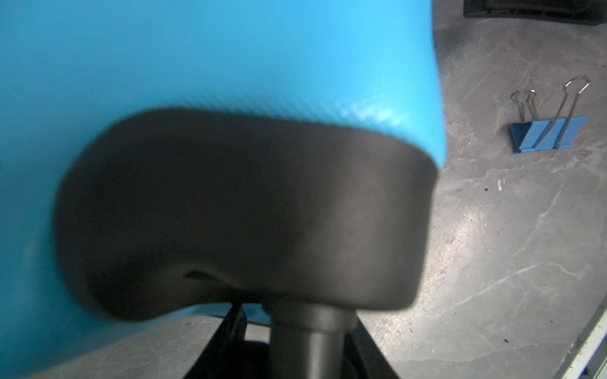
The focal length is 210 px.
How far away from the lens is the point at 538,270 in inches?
8.48

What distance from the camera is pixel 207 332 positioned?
0.245 meters

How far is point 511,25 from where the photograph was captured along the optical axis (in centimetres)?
26.8

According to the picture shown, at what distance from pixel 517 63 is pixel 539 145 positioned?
0.341ft

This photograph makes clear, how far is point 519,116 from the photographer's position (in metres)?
0.246

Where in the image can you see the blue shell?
(197,59)

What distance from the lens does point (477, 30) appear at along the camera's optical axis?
27.3cm

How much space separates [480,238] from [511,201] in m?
0.052

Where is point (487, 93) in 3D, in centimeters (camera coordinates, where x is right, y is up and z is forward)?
(23.7, 11.1, 25.6)

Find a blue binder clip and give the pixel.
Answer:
(547,132)

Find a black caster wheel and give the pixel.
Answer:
[249, 210]

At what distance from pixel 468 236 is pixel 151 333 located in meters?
0.377

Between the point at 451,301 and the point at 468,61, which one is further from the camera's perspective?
the point at 468,61

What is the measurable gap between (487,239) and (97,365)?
469mm

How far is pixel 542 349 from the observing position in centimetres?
20.3

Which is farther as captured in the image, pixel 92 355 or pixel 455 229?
pixel 92 355

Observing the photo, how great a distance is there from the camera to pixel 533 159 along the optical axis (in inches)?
9.27

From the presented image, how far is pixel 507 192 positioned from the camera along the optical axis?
233mm

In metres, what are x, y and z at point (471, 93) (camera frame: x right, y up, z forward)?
(0.221, 0.113, 0.259)
